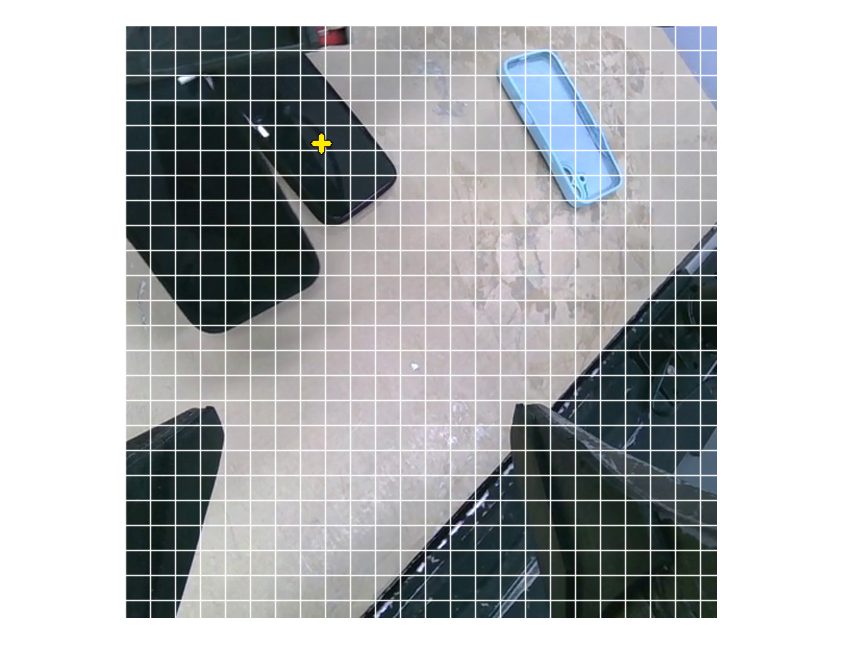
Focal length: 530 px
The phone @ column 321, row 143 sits 37.7 cm from the camera.
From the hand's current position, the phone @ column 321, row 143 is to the left.
